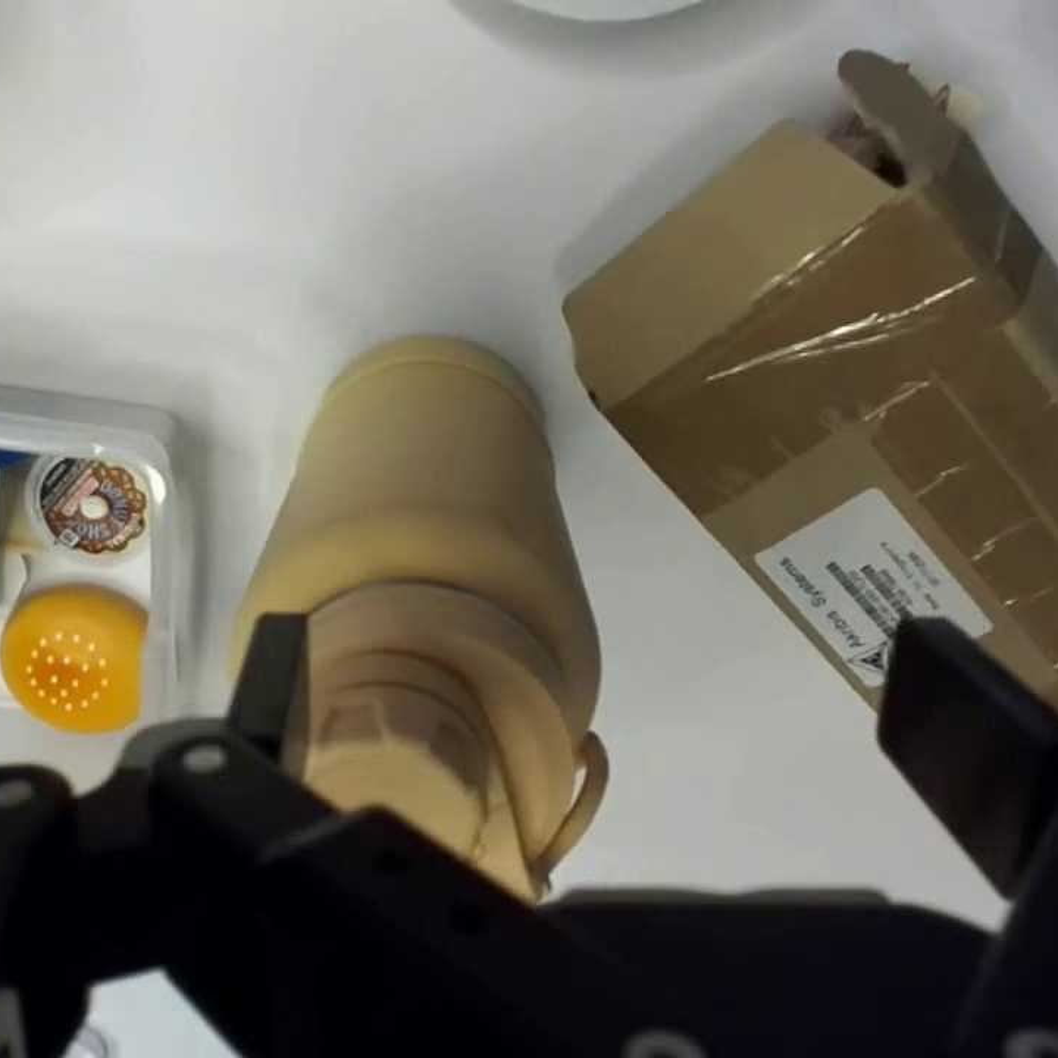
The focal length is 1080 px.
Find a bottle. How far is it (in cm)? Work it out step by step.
Location: (419, 545)
Edge pixels: (270, 533), (598, 659)
Size in pixels = √((598 − 270)² + (659 − 533)²) = 351 px
Physical size ≈ 8.3 cm
Depth = focal length × physical size ÷ size in pixels = 1080 × 8.3 ÷ 351 = 25.5 cm
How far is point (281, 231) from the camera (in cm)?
41.7
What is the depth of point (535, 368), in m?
0.431
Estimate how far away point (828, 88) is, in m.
0.388
